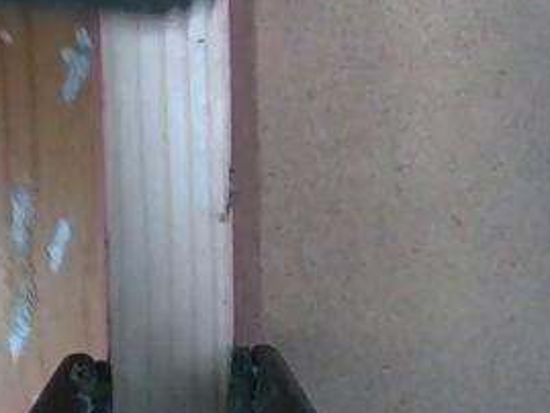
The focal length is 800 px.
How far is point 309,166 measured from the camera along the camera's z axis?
15.4 cm

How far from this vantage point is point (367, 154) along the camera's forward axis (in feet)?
0.509

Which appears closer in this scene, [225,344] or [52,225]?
[225,344]

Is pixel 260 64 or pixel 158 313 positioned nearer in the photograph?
pixel 158 313

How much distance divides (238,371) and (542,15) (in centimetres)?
9.9

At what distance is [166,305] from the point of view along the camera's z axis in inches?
3.52

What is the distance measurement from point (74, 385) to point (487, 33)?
10.5 cm

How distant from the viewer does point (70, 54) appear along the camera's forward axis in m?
0.141

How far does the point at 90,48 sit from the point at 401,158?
2.44 inches

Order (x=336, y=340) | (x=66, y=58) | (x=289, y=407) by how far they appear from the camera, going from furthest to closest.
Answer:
(x=336, y=340), (x=66, y=58), (x=289, y=407)

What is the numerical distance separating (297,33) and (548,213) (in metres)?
0.060

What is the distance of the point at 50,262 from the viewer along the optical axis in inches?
5.82

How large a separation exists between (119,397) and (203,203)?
22 millimetres

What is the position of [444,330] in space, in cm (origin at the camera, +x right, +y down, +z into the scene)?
(3.2, 2.4, 16.7)

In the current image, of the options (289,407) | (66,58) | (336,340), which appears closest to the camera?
(289,407)

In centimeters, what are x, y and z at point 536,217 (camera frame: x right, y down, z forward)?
(5.0, 0.2, 16.4)

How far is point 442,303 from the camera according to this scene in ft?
0.542

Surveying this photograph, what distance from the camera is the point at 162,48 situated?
85 mm

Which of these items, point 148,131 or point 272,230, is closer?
point 148,131

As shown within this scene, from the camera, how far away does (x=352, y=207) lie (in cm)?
15.7

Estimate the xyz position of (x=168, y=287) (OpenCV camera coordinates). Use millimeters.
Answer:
(-12, 9, 89)

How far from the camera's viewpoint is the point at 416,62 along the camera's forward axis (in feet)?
0.501
